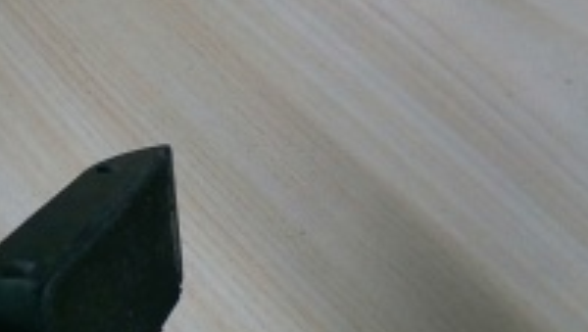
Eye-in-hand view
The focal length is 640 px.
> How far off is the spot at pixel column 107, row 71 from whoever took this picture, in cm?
Approx. 19.4 centimetres
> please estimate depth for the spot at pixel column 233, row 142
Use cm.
Approx. 18.0 centimetres
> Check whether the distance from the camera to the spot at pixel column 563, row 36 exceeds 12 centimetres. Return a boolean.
True
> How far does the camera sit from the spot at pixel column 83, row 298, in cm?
Approx. 7.4 centimetres
